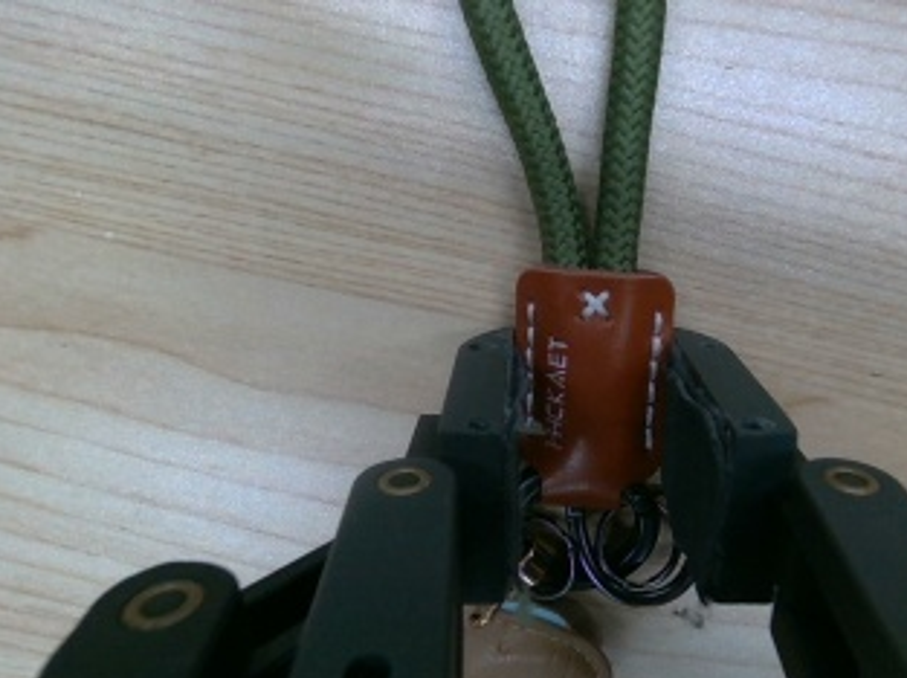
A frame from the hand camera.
Prompt: To put the tan leather charm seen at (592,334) at the image centre by turning the camera, should the camera turn left or right?
A) right
B) left
Response: A

Prompt: To centre the tan leather charm in view, should the wrist camera pan right or left?
A) right
B) left
Response: A

